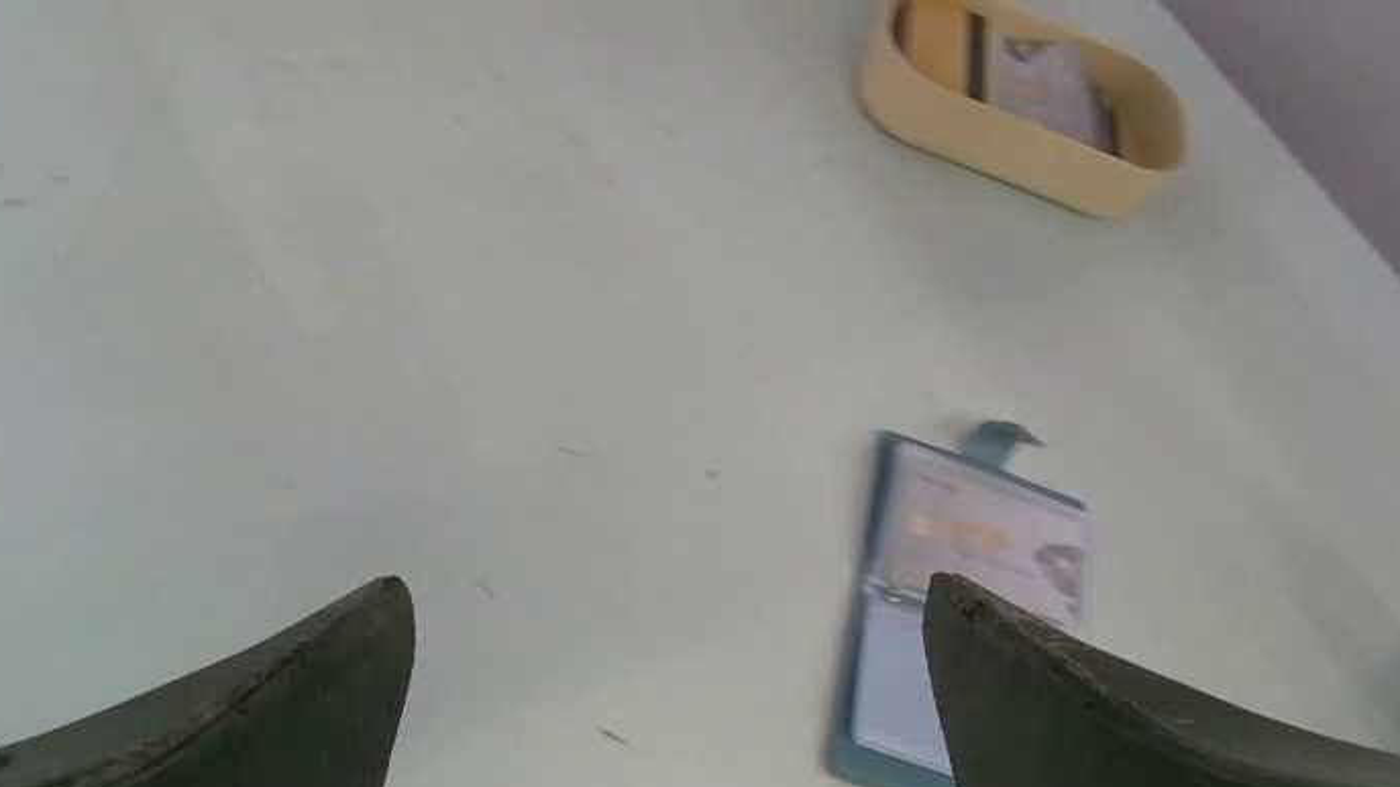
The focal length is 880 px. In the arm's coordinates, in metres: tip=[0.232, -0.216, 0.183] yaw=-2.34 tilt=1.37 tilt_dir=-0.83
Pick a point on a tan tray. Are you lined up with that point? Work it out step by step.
Tan tray: at (1095, 182)
Going straight down, the gripper lands at: (535, 775)
Error right in the image ~ 0.283 m
Error up in the image ~ 0.320 m
Image right, in the arm's axes = (cos(yaw), sin(yaw)) = (cos(-2.34), sin(-2.34)) = (-0.696, -0.718)
Image up, in the arm's axes = (-sin(yaw), cos(yaw)) = (0.718, -0.696)
Move = error right * image right + error up * image up = 0.283 * (-0.696, -0.718) + 0.320 * (0.718, -0.696) = (0.033, -0.426) m
New position = tip + move = (0.232, -0.216) + (0.033, -0.426) = (0.265, -0.642) m
Length of the move = sqrt(0.033**2 + (-0.426)**2) = 0.427 m
Lined up (within 0.02 m)? 0.427 >= 0.02, so no
